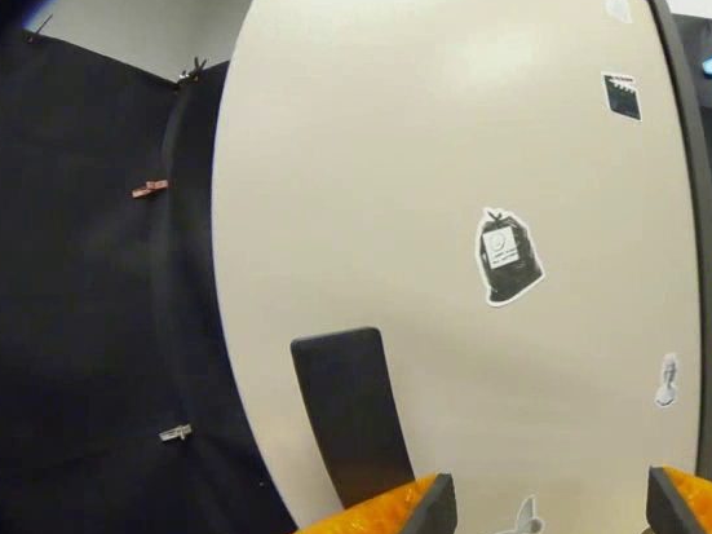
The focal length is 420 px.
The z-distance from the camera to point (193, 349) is 41.5in.
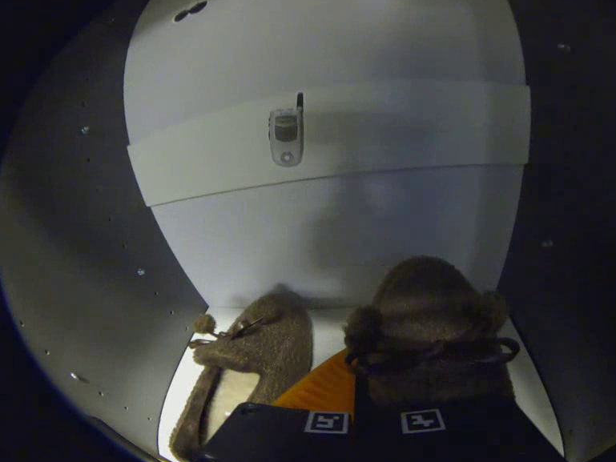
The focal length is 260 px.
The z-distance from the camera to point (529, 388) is 4.4in.
